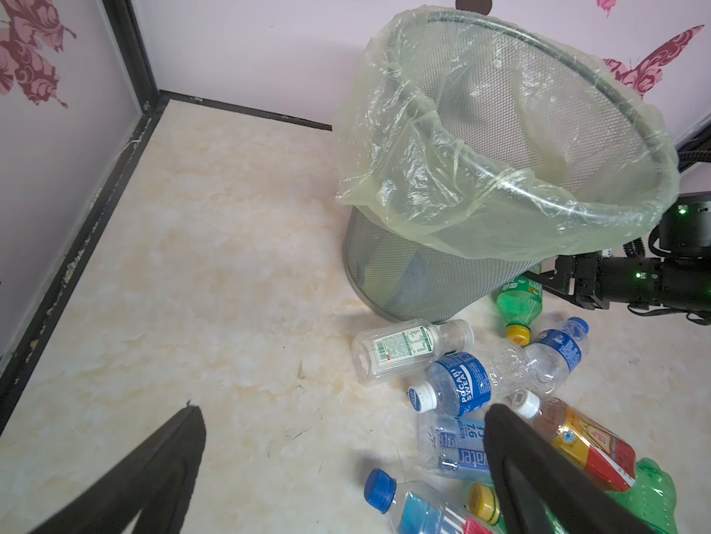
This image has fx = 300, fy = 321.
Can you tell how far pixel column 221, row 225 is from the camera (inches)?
It's roughly 17.5 in from the lens.

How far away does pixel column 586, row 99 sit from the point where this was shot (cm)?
It's about 32.8 cm away.

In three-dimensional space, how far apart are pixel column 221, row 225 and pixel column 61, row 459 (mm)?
My estimate is 296 mm.

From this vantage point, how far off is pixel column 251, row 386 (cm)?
It's about 35.6 cm away.

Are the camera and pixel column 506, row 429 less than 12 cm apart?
yep

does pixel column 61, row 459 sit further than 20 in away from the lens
nope

